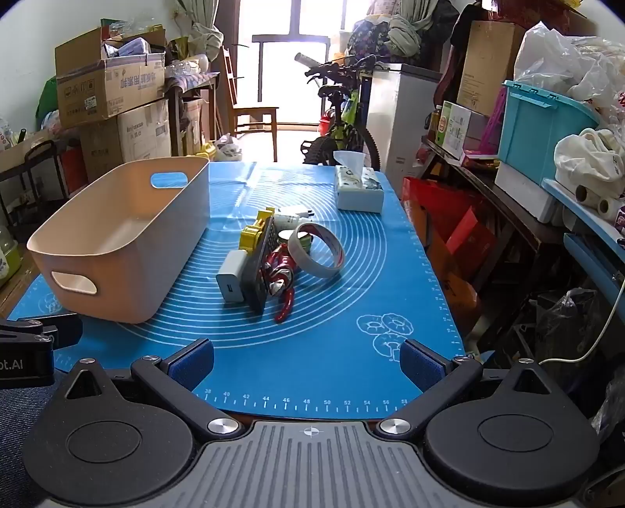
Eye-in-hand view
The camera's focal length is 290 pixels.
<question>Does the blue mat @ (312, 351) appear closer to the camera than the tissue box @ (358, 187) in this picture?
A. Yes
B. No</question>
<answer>A</answer>
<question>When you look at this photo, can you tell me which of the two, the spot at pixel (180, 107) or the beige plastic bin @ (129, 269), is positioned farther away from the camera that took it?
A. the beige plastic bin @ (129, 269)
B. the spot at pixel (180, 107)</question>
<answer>B</answer>
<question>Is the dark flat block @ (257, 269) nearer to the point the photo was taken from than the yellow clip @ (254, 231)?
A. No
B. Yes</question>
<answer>B</answer>
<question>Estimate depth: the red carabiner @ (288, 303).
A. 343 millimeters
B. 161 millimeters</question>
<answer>A</answer>
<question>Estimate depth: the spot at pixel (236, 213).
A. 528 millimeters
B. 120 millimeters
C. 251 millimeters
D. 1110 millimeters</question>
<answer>A</answer>
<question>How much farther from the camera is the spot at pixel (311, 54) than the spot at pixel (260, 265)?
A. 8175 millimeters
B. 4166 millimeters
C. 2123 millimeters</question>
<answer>C</answer>
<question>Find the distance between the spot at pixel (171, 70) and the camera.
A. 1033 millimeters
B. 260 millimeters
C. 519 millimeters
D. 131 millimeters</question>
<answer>A</answer>
